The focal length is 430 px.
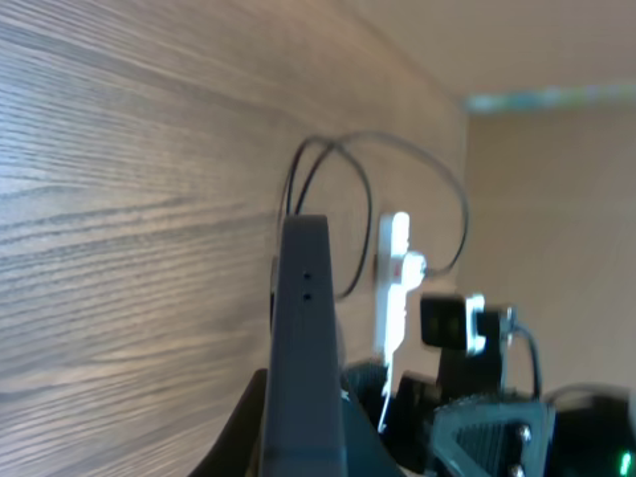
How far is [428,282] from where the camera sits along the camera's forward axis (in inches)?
32.93

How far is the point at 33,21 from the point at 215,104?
148 millimetres

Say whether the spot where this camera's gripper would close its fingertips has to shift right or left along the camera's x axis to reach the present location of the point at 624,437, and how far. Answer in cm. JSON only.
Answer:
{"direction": "right", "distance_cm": 20.1}

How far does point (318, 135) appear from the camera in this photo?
0.51 meters

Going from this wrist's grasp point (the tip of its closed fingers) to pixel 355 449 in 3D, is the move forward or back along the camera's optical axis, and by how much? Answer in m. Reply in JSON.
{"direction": "back", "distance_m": 0.034}

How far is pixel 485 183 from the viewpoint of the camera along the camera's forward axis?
3.136 feet

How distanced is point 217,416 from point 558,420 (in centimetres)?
28.7

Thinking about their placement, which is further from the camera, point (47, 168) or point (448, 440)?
point (47, 168)

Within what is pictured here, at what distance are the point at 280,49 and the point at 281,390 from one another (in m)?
0.43

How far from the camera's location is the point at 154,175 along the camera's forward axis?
0.33 metres

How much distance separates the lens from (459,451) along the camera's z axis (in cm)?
22.6

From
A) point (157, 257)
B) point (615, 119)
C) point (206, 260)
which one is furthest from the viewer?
point (615, 119)

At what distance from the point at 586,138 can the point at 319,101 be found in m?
0.62

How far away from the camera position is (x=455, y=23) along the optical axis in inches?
22.94

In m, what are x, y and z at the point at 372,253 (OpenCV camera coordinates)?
(0.081, 0.022, 0.642)

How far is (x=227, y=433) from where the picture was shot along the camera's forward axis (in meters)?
0.07

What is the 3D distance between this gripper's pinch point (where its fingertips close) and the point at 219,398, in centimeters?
34.5

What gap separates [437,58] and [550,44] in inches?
6.43

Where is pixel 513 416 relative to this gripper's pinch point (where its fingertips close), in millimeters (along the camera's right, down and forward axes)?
(111, 65, 144)

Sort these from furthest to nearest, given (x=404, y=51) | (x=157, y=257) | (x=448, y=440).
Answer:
(x=404, y=51), (x=157, y=257), (x=448, y=440)

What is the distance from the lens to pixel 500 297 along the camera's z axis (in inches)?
37.01

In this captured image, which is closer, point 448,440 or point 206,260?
point 448,440

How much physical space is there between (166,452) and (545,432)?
291 mm

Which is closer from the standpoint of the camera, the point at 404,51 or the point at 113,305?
the point at 113,305

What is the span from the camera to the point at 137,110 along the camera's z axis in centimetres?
31.8

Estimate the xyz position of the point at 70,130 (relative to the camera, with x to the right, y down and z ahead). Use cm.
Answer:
(-16.4, -7.2, 27.9)

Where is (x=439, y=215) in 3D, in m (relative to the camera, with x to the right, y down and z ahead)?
(0.240, -0.046, 0.860)
